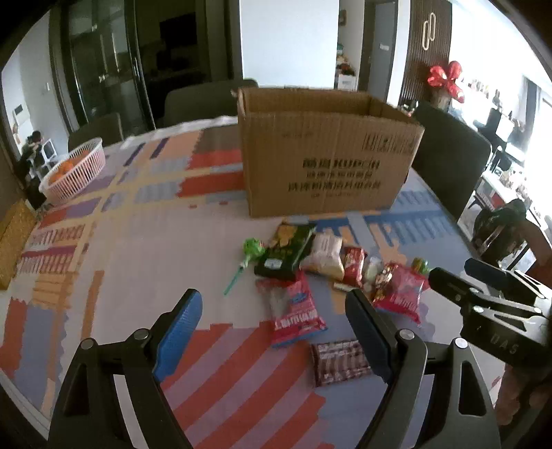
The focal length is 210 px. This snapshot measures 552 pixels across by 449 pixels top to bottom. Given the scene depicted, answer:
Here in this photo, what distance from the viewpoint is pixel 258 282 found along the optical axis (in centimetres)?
23.3

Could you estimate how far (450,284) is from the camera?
107 mm

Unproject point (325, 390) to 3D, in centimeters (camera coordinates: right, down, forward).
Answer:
(4.9, 14.6, 15.5)

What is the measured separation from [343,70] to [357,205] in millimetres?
3619

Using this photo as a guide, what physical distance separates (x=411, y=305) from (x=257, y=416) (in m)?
0.186

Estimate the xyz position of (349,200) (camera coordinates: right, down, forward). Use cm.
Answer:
(10.7, -4.8, 28.5)

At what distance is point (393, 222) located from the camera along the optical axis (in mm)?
290

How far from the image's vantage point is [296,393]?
155 millimetres

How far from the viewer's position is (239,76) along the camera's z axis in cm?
103.5

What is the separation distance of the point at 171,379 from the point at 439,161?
88.7 centimetres

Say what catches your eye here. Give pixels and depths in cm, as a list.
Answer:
- green pack [286,249]: 23.8 cm
- brown bar [339,361]: 16.8 cm
- open cardboard box [324,152]: 21.8 cm
- tabletop [137,269]: 24.1 cm

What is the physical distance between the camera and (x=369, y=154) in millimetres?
223

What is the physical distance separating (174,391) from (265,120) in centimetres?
28.2

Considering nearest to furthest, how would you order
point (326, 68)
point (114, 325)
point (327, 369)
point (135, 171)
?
1. point (327, 369)
2. point (114, 325)
3. point (135, 171)
4. point (326, 68)

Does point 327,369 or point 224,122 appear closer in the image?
point 327,369

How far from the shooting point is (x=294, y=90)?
27.5 cm

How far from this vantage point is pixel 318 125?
0.629 feet

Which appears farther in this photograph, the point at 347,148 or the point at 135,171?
the point at 135,171
